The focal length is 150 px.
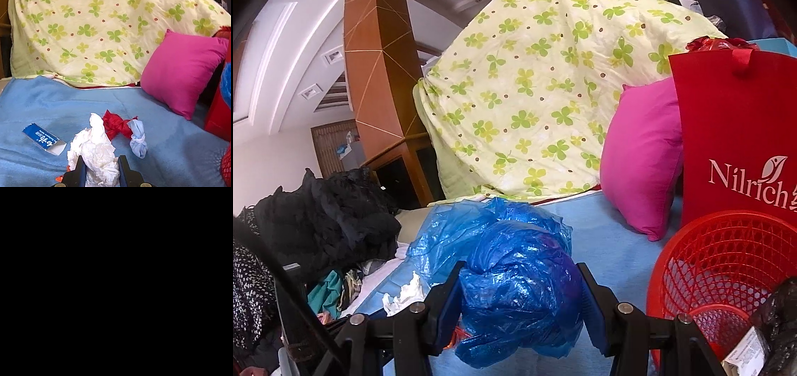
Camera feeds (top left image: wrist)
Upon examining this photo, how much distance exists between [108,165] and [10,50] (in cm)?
113.2

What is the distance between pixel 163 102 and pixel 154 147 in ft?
0.980

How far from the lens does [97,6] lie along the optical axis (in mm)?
882

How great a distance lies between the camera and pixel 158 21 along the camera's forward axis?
75.0cm

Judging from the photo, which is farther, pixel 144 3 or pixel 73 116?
pixel 144 3

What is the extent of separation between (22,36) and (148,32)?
826mm

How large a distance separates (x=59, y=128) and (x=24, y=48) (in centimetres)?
78.7

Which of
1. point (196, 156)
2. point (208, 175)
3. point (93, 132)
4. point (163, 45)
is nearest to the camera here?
point (93, 132)

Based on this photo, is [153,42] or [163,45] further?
[153,42]

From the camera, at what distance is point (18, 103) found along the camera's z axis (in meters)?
0.489

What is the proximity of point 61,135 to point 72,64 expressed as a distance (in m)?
0.560

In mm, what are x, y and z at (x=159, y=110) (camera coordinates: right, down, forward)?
(161, 57, 515)

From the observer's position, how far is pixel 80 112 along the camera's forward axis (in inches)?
18.52

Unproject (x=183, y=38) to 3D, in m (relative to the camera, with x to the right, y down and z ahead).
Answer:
(0.308, -0.264, 0.582)

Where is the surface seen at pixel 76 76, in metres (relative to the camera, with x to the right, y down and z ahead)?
(-0.220, -0.103, 0.802)

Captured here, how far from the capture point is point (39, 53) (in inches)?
30.38

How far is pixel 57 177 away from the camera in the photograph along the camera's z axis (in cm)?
20.4

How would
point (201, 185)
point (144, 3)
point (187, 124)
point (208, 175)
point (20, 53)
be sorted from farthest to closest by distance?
1. point (20, 53)
2. point (144, 3)
3. point (187, 124)
4. point (208, 175)
5. point (201, 185)

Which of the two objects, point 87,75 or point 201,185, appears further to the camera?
point 87,75

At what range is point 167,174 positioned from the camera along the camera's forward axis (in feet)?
0.794

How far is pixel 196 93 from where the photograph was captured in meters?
0.461

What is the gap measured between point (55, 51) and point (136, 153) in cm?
76.1

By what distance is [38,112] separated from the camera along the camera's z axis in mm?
460
